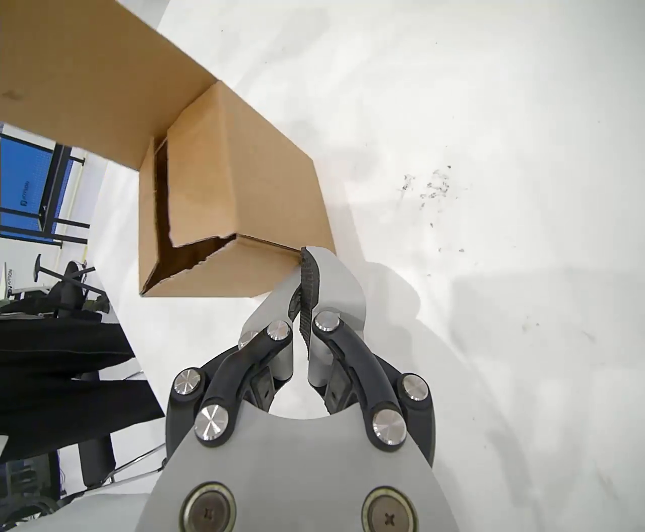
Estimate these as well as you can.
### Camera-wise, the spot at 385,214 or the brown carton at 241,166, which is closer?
brown carton at 241,166

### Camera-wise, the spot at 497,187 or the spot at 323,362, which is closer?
spot at 323,362

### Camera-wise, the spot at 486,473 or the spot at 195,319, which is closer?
spot at 486,473

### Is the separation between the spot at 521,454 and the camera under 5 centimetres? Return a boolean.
false

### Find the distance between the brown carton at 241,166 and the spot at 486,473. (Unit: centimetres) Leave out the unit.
17.3

